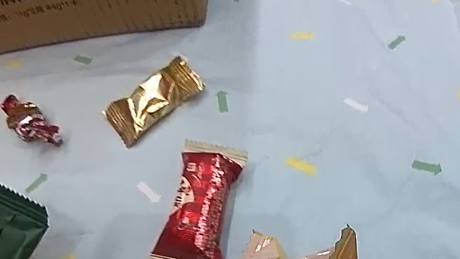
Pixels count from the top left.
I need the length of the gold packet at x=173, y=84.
Lengthwise, the gold packet at x=173, y=84 comes in at around 54 millimetres.
